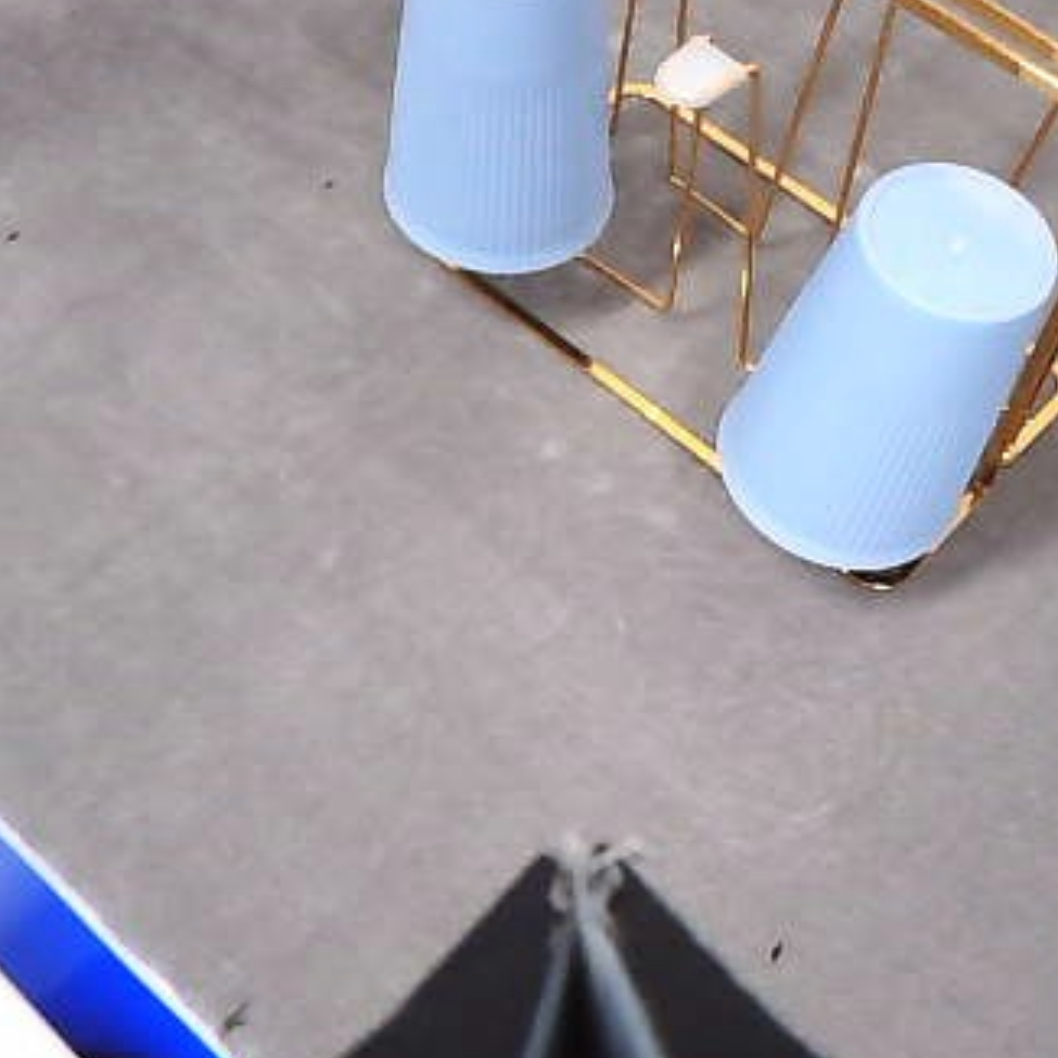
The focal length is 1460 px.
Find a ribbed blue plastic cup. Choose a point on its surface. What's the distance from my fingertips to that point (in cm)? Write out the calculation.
Where the fingertips would meet: pixel (590, 887), depth ≈ 13.4 cm
Ribbed blue plastic cup: pixel (496, 161), depth ≈ 46.4 cm
Forward = object depth - fingertip depth = 46.4 - 13.4 = 33.0 cm
Right of the fingertips ≈ -3.0 cm
Down from the fingertips ≈ -16.6 cm
Distance = √(forward² + right² + down²) = √(33.0² + (-3.0)² + (-16.6)²) = 37.1 cm
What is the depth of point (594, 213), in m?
0.506
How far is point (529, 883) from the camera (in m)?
0.118
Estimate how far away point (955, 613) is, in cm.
50.5
